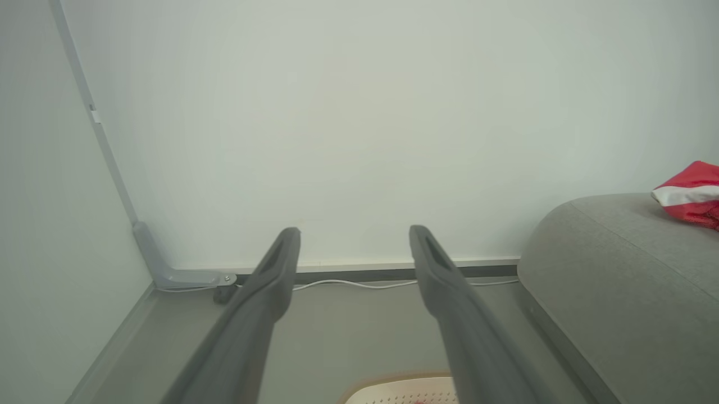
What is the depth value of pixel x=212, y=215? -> 70.5 centimeters
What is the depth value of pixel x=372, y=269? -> 82.5 centimeters
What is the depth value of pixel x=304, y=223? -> 74.1 centimeters
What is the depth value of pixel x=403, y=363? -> 62.0 centimeters
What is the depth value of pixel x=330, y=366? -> 61.2 centimeters
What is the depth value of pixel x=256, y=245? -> 76.6 centimeters
